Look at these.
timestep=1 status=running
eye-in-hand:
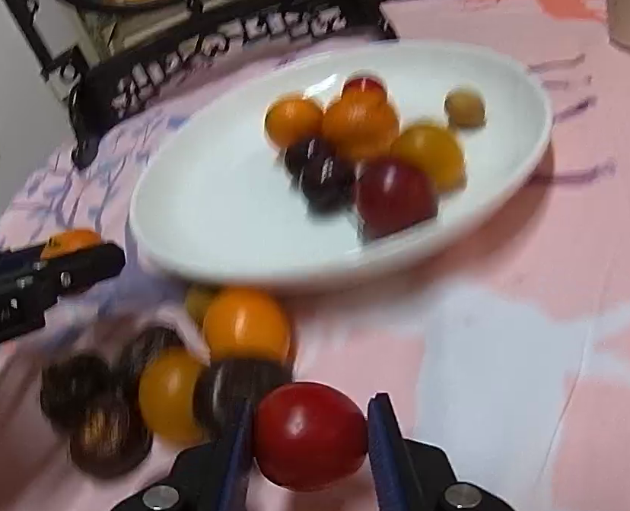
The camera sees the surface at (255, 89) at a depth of 36 centimetres.
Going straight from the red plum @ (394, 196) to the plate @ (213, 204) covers 14 centimetres.
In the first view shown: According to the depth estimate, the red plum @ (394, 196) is 19 centimetres from the camera.
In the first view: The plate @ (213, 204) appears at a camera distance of 29 centimetres.
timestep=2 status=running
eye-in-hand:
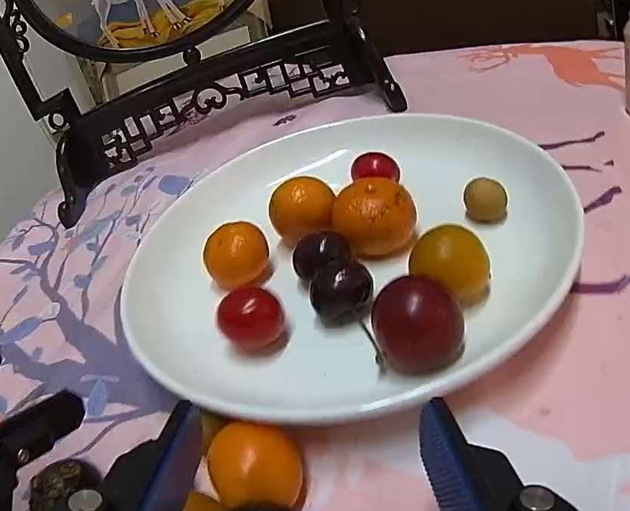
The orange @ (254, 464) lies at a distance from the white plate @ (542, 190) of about 20 centimetres.
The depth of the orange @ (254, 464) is 15 centimetres.
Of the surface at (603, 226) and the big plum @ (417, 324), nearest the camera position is the big plum @ (417, 324).
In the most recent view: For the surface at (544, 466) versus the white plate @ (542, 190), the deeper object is the white plate @ (542, 190).
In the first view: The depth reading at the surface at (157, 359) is 17 centimetres.
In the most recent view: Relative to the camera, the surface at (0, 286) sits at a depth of 42 centimetres.
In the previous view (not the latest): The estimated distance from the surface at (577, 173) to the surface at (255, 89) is 25 centimetres.
